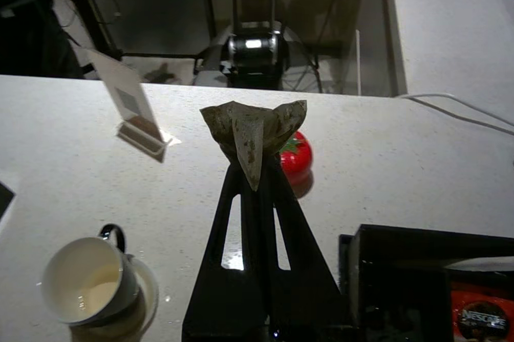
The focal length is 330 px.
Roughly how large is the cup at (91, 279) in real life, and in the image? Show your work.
Actual span ≈ 9.4 cm
Opposite edges: (44, 302), (129, 261)
Apparent span = sqrt((129 - 44)^2 + (302 - 261)^2) = 94 px
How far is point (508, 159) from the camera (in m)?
0.46
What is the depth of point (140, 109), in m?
0.49
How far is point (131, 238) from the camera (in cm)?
46.6
